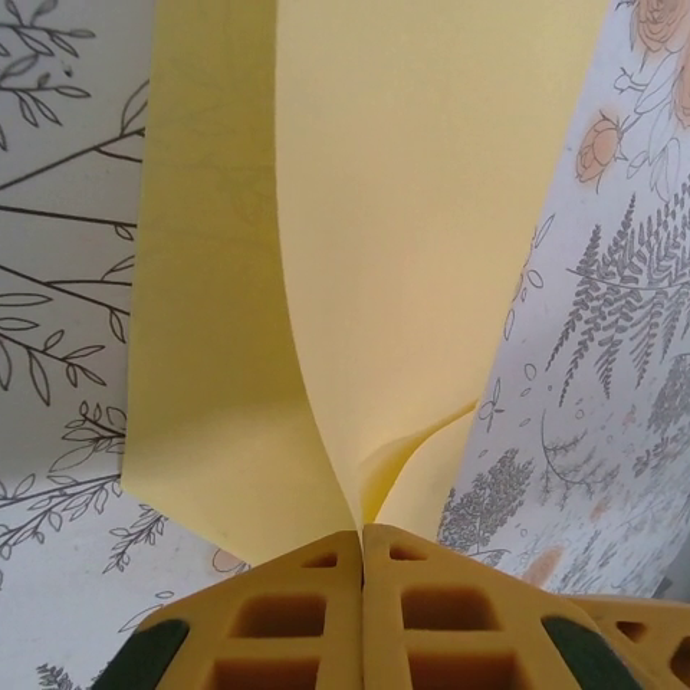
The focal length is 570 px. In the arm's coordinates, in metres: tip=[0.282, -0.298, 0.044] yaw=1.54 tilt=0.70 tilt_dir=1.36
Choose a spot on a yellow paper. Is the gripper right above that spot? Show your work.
Yellow paper: pixel (397, 125)
Going straight down, the gripper lands at: (285, 479)
Gap right in the picture ≈ 0.035 m
Gap up in the picture ≈ 0.058 m
Picture right, in the arm's axes = (cos(yaw), sin(yaw)) = (cos(1.54), sin(1.54)) = (0.031, 1.000)
Picture up, in the arm's axes = (-sin(yaw), cos(yaw)) = (-1.000, 0.031)
Move = gap right × picture right + gap up × picture up = 0.035 × (0.031, 1.000) + 0.058 × (-1.000, 0.031) = (-0.057, 0.037) m
New position = tip + move = (0.282, -0.298) + (-0.057, 0.037) = (0.225, -0.261) m
Length of the move = √((-0.057)² + 0.037²) = 0.068 m
Lined up (within 0.02 m)? 0.068 ≥ 0.02, so no
